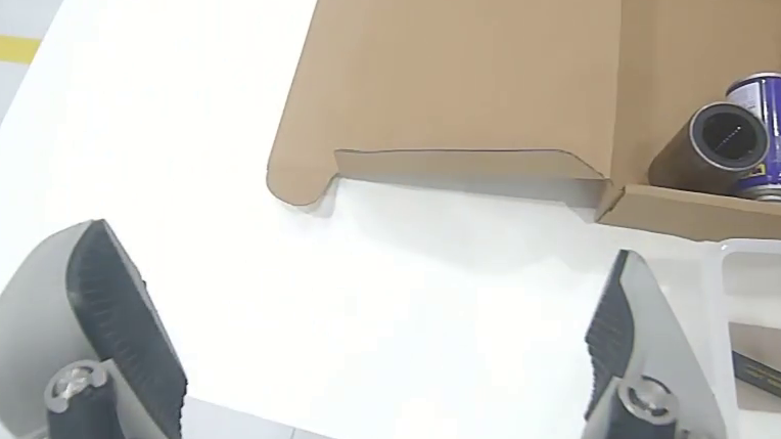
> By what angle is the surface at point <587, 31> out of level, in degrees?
15
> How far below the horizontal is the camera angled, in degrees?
71
